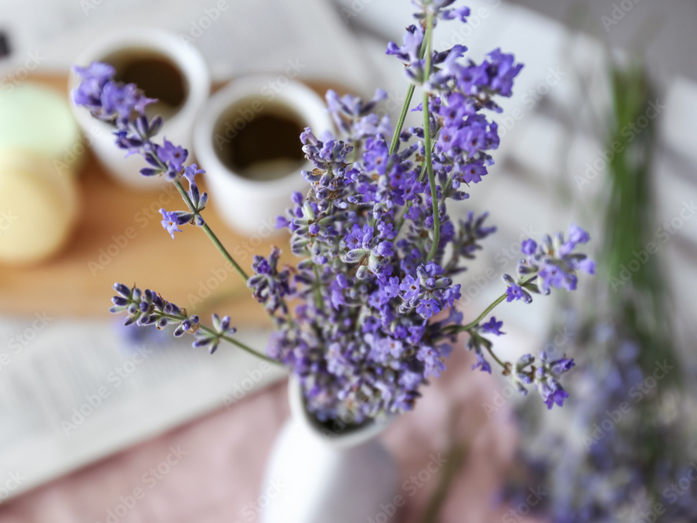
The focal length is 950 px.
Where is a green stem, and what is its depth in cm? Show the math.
Pixel: (429, 154)
Endpoints: (429, 19), (433, 257)
Apparent size = √((433 - 429)² + (257 - 19)²) = 238 px
Real size ≈ 8.1 cm
Depth = focal length · real size / apparent size = 950 · 8.1 / 238 = 32.3 cm
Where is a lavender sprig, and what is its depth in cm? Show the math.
Pixel: (139, 137)
Endpoints: (78, 67), (246, 280)
Apparent size = √((246 - 78)² + (280 - 67)²) = 271 px
Real size ≈ 9.2 cm
Depth = focal length · real size / apparent size = 950 · 9.2 / 271 = 32.3 cm
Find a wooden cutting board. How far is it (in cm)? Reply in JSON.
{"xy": [125, 256], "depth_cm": 56.1}
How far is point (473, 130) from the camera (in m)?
0.320
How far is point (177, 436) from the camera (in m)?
0.553
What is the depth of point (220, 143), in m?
0.535
